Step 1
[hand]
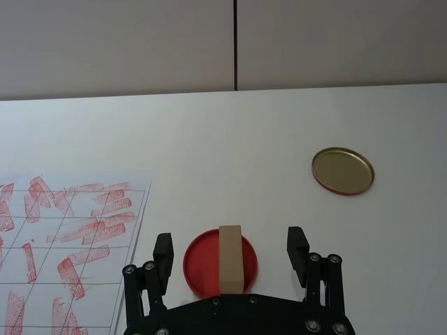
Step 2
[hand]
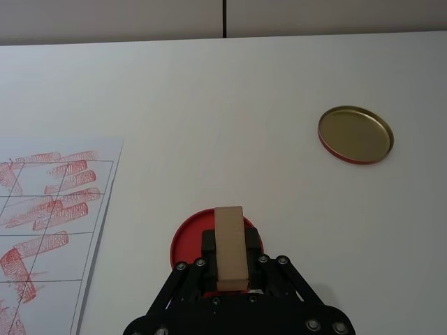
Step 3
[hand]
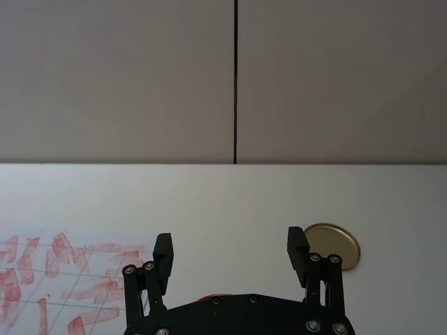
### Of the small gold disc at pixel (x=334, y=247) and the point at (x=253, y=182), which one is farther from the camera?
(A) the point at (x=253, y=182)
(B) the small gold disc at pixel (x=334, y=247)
A

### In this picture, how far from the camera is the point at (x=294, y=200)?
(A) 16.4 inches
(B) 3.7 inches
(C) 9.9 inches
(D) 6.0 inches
A

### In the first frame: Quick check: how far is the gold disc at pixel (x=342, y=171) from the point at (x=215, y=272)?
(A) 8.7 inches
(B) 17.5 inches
A

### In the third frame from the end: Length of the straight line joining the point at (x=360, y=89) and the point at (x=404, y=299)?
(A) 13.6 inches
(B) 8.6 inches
A

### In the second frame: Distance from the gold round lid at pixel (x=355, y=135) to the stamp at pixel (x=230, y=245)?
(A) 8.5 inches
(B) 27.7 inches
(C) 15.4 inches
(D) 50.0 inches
A

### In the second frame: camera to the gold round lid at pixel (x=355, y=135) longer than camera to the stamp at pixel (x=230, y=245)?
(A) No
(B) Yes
B

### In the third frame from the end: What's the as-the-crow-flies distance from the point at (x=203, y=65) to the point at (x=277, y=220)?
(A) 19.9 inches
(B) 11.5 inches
B

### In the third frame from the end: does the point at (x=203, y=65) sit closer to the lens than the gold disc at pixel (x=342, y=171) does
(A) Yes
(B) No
B

